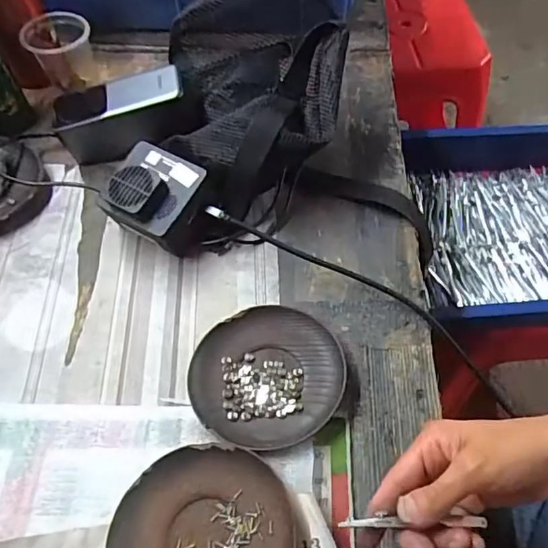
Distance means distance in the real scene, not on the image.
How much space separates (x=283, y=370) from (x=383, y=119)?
12.31 inches

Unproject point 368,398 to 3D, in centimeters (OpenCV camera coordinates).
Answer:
(7.5, 9.8, 39.0)

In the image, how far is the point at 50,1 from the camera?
0.60m

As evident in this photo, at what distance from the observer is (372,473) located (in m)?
0.36

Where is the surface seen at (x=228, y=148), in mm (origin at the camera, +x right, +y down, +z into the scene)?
(-39, -113, 469)

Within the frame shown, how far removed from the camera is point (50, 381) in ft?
1.36

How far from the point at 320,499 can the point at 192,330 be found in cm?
17.1

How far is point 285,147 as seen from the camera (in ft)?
1.45

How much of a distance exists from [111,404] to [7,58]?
0.40 meters

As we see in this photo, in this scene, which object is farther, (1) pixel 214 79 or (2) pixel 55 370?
(1) pixel 214 79

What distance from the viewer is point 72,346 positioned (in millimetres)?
433

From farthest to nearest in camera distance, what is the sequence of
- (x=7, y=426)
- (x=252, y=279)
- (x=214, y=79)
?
(x=214, y=79)
(x=252, y=279)
(x=7, y=426)

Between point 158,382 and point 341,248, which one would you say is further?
point 341,248

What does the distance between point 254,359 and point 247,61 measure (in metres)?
0.31

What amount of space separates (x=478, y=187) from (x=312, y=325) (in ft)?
1.26

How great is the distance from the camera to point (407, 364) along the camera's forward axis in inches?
15.90

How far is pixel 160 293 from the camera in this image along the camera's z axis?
456 mm

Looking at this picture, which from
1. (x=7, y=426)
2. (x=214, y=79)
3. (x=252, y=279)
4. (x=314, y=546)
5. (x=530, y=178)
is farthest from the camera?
(x=530, y=178)

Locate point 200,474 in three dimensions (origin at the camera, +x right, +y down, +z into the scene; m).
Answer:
(-0.050, 0.139, 0.357)

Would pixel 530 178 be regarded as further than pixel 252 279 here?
Yes

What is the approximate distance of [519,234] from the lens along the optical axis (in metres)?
0.63

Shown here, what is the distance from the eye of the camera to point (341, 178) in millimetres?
510

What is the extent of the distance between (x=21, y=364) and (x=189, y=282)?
144mm
